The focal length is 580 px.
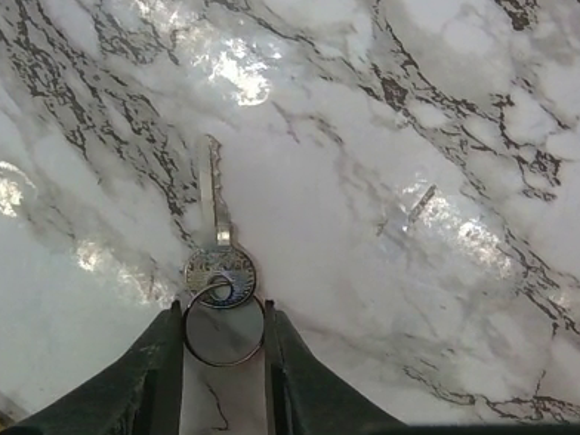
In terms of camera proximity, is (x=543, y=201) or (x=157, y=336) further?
(x=543, y=201)

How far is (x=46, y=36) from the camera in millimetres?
142

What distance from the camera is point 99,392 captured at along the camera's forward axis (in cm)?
8.8

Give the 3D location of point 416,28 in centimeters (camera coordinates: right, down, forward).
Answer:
(3.0, -4.5, 14.3)

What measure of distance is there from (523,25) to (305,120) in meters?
0.056

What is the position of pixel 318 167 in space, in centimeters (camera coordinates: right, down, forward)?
(0.7, -1.2, 14.7)

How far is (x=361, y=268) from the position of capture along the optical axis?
0.494 feet

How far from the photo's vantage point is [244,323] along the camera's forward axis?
0.152 metres

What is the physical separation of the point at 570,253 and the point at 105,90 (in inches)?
4.87

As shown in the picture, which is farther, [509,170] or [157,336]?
[509,170]

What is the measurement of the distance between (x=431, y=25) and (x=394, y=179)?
3.7 centimetres

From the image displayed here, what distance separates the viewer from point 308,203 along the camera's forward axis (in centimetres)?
14.8

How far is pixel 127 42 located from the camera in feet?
0.466

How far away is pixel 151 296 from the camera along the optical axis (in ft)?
0.495

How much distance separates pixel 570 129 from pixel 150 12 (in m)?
0.106

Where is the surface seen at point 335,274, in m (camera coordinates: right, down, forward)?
(0.011, 0.015, 0.151)

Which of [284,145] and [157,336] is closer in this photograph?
[157,336]

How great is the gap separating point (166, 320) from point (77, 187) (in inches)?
1.75

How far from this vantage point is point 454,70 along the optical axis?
144 mm

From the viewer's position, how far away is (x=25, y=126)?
145 millimetres

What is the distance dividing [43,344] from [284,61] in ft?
0.322
